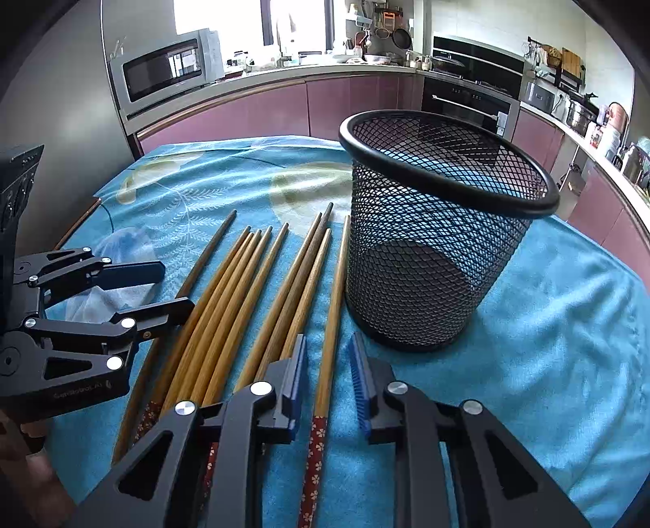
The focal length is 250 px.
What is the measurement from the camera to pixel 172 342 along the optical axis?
13.1 cm

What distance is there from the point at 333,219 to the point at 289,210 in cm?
4.0

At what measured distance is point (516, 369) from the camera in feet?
0.360

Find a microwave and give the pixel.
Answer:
[162, 70]

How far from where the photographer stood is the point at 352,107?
1148mm

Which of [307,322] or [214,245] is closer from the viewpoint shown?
[307,322]

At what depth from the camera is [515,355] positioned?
11.6 cm

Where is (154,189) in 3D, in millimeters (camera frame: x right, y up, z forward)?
(-225, 120, 255)

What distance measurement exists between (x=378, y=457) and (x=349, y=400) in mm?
33

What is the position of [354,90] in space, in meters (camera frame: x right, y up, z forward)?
(0.151, 1.055, 1.076)

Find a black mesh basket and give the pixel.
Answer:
(427,264)

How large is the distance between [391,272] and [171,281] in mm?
158

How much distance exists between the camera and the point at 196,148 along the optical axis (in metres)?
0.331

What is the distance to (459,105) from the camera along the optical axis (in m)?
1.444

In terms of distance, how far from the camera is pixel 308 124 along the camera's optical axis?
97.8 cm

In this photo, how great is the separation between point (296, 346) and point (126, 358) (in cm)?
8.1

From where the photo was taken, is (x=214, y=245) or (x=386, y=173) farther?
(x=214, y=245)

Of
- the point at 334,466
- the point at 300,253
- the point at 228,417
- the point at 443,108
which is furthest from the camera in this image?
the point at 443,108

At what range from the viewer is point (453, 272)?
0.079 meters
